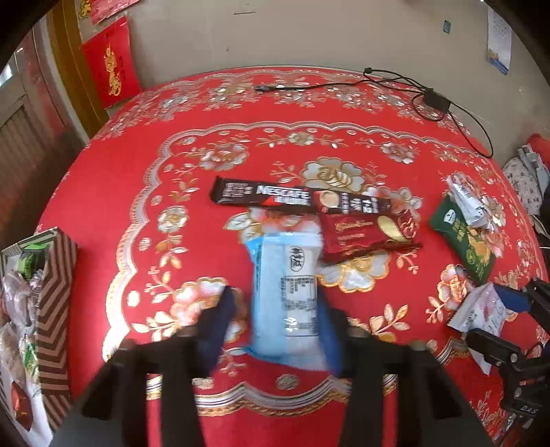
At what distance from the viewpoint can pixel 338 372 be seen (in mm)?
65

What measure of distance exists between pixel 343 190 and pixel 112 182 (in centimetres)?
24.8

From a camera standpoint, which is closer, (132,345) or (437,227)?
(132,345)

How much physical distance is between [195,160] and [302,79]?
0.30 m

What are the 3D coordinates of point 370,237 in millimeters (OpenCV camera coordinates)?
(68, 0, 134)

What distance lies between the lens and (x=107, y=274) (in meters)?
0.13

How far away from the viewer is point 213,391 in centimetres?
9.6

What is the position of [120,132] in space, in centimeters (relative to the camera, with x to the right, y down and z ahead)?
(-25.5, -17.7, 25.6)

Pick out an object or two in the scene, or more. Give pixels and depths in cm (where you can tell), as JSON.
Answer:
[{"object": "dark Nescafe stick", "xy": [296, 199], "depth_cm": 15.3}, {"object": "light blue snack packet", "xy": [289, 292], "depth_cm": 10.9}, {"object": "striped box", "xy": [55, 309]}, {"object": "red packet", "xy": [368, 234], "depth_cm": 13.5}]

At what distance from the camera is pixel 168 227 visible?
0.15m

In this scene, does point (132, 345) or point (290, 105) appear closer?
point (132, 345)

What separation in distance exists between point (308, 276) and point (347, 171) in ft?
0.40

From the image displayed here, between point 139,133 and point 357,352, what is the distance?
35.1cm

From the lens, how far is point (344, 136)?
21.4cm

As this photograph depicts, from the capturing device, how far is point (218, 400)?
3.68 inches

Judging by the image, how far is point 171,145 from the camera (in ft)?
0.70

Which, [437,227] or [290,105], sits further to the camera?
[290,105]

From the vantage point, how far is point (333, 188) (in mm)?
172
